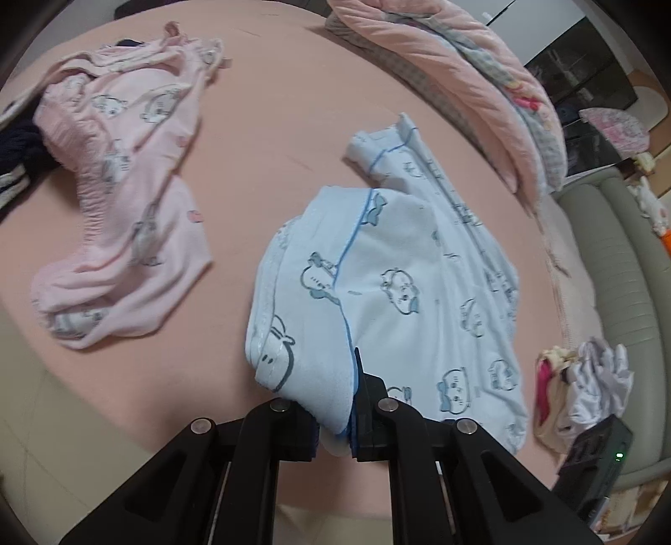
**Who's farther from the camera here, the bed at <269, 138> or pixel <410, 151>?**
Pixel <410, 151>

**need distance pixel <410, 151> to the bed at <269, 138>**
8.9 inches

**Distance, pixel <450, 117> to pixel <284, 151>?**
26.5 inches

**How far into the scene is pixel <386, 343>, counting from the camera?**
6.8 inches

